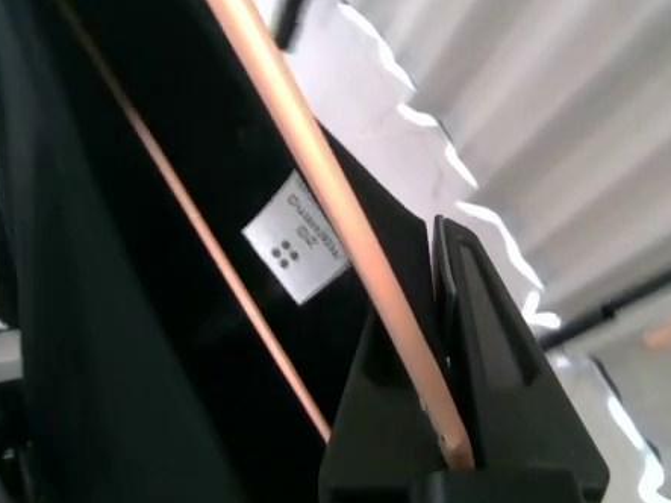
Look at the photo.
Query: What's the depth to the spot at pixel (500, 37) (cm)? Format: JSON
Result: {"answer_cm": 136.3}
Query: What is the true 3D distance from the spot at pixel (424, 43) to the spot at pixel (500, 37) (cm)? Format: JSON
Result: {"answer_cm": 30.2}
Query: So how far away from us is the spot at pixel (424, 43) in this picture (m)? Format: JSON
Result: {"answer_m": 1.597}
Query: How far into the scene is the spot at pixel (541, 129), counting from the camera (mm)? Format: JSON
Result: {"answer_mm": 1321}
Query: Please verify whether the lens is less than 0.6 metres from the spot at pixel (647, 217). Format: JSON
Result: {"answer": false}
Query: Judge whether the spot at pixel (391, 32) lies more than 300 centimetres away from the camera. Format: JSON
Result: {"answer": false}
